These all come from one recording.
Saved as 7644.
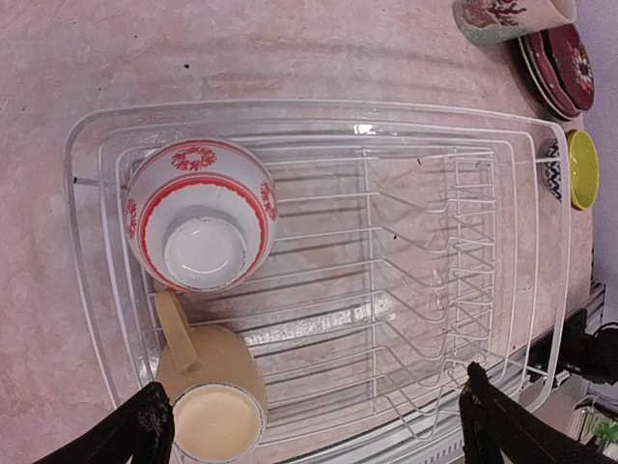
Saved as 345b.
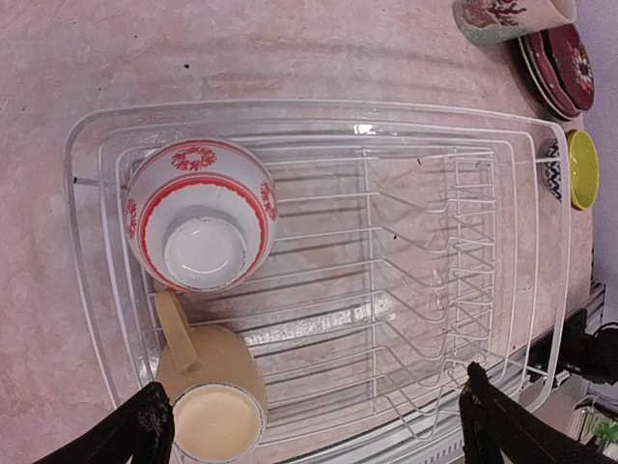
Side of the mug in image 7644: left.
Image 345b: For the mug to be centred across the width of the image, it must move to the right.
